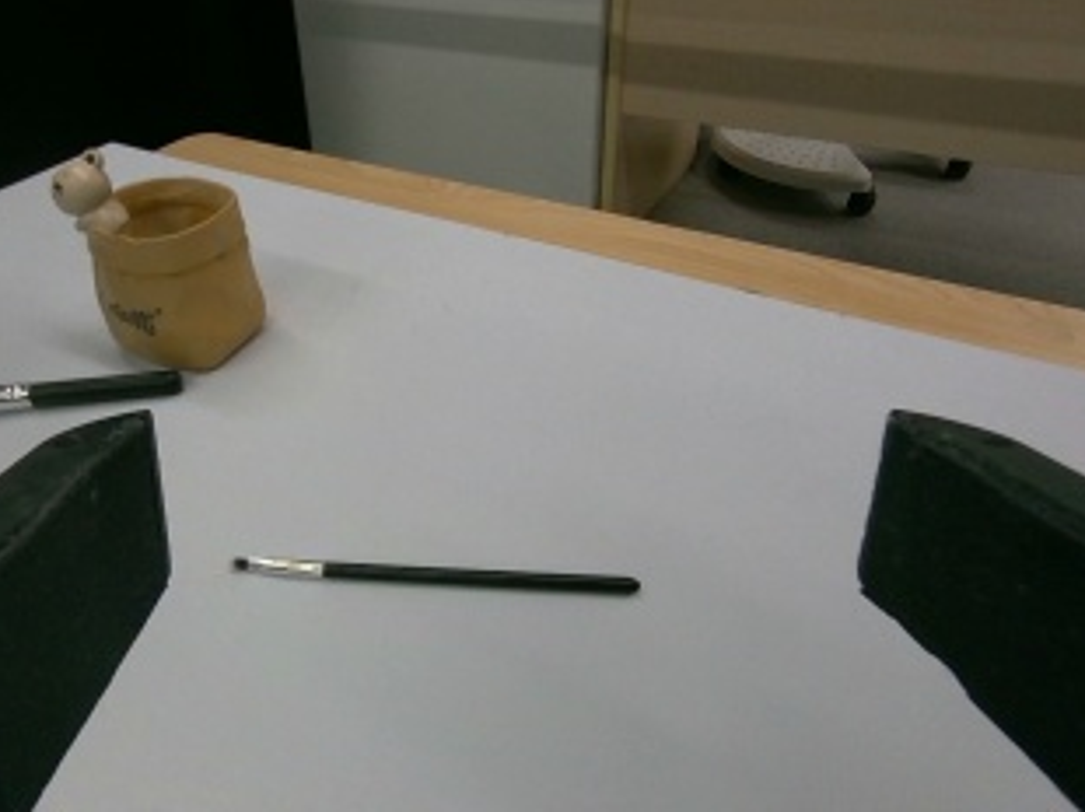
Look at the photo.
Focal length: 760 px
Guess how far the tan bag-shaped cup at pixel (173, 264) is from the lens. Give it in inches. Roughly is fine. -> 14 inches
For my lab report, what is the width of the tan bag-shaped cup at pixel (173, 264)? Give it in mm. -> 75 millimetres
